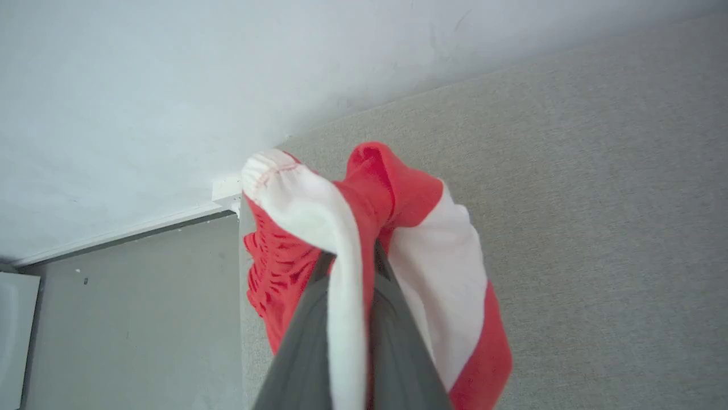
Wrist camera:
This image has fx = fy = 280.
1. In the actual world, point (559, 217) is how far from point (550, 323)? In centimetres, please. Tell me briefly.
Point (559, 217) and point (550, 323) are 8.8cm apart.
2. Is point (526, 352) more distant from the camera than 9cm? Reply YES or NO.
YES
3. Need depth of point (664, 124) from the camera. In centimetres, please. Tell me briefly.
The z-distance from the camera to point (664, 124) is 24.1cm.
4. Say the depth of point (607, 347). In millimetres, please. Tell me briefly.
The depth of point (607, 347) is 199mm.
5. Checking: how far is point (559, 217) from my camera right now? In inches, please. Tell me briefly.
In this image, the depth of point (559, 217) is roughly 9.4in.
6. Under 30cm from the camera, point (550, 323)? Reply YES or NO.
YES
